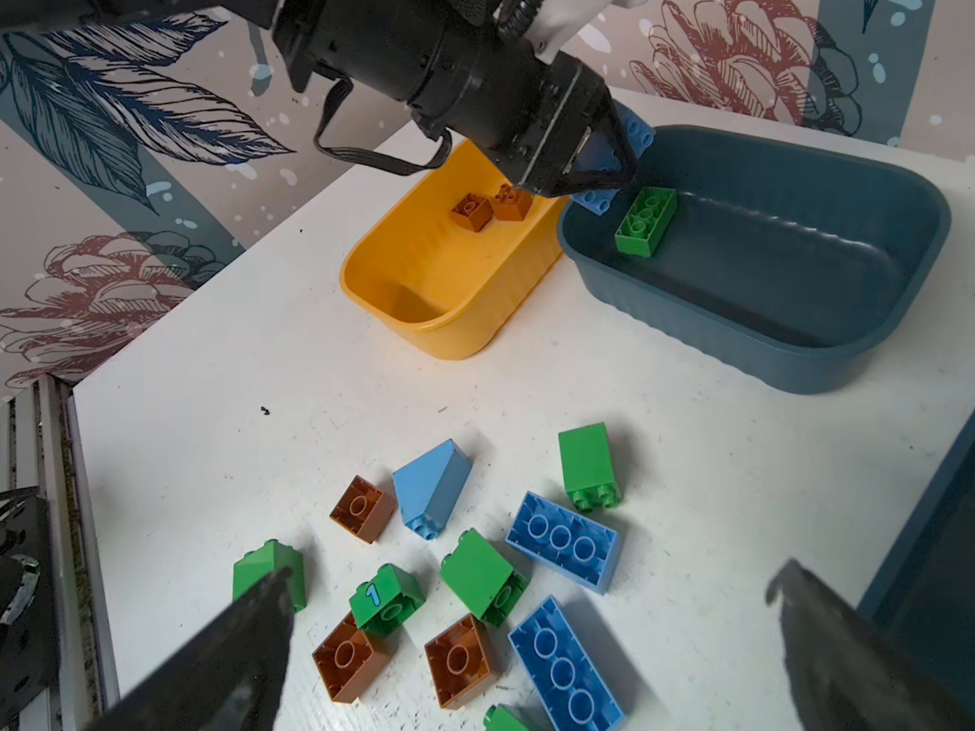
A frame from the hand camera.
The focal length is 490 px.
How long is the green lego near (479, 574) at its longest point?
about 4.9 centimeters
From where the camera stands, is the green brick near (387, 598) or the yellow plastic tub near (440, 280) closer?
the green brick
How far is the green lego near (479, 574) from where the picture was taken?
about 28.9 centimeters
